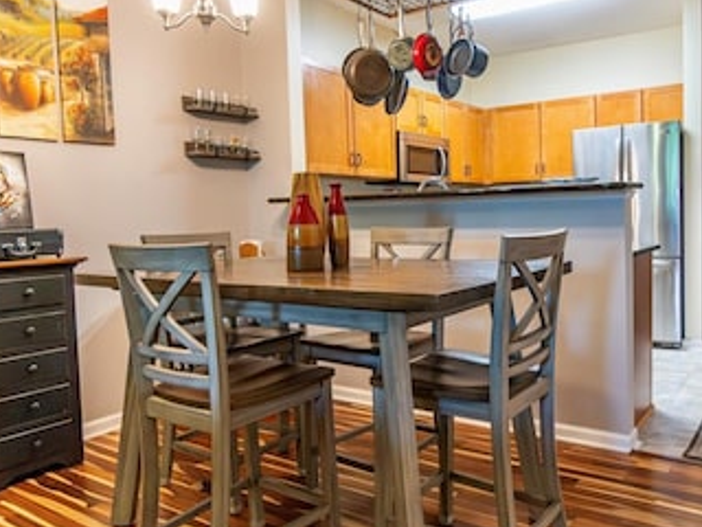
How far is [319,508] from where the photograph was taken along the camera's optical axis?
1.90 metres

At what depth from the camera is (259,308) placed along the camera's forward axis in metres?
1.78

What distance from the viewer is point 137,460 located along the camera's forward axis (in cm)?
233

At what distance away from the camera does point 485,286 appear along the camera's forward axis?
1.49m

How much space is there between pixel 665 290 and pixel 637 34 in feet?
7.58

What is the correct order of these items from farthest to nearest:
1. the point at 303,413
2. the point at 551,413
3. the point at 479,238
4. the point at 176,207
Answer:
the point at 176,207
the point at 479,238
the point at 303,413
the point at 551,413

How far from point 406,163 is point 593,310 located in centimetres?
239

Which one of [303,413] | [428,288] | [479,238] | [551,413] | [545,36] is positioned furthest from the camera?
[545,36]

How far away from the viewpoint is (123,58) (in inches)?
133

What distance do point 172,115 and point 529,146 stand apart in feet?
10.6

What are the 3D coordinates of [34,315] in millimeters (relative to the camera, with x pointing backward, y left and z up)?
(-2777, 1284, -211)

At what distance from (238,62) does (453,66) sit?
146 cm

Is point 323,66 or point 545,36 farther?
point 545,36

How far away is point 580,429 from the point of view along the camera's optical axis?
2676mm

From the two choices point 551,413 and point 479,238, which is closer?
point 551,413

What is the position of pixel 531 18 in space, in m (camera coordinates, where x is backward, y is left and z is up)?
(-4.67, -1.46, 1.95)

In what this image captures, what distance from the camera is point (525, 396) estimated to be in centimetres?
161

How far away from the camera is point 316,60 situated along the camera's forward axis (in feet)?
14.2

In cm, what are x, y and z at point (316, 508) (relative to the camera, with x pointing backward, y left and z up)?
(-194, 9, -76)

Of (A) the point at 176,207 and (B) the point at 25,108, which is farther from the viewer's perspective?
(A) the point at 176,207

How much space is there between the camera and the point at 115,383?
3.46 m

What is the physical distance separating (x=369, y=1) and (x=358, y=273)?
1.82 metres

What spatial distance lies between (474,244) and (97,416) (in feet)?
6.95
